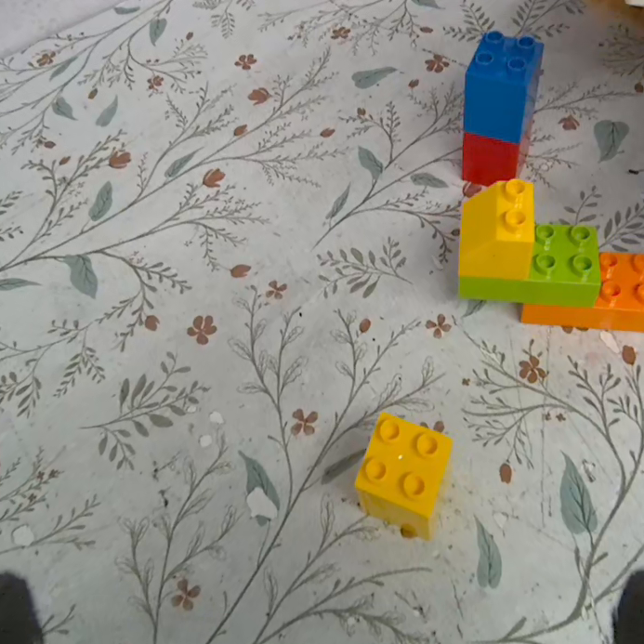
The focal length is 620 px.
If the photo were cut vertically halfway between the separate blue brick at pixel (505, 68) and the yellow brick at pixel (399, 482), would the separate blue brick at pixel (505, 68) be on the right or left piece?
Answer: right
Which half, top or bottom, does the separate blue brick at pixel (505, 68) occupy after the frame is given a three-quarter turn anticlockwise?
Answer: bottom
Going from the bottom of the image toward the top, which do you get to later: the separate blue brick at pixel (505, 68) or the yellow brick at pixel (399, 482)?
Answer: the separate blue brick
